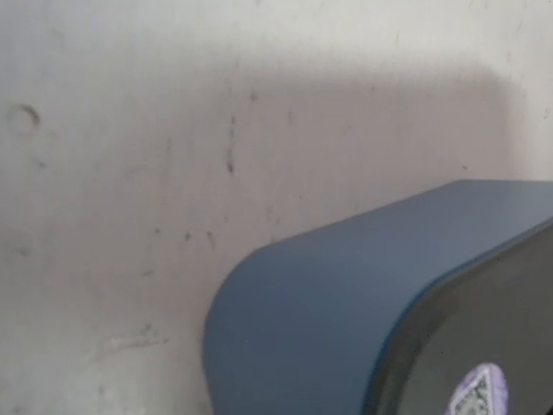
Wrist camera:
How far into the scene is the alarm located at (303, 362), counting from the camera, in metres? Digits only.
0.071
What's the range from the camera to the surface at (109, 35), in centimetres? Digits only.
7.3
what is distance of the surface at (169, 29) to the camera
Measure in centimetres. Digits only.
7.9
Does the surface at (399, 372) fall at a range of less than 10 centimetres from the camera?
Yes.
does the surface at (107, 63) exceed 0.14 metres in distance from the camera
No.
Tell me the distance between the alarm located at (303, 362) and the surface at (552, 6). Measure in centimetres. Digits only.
14.6
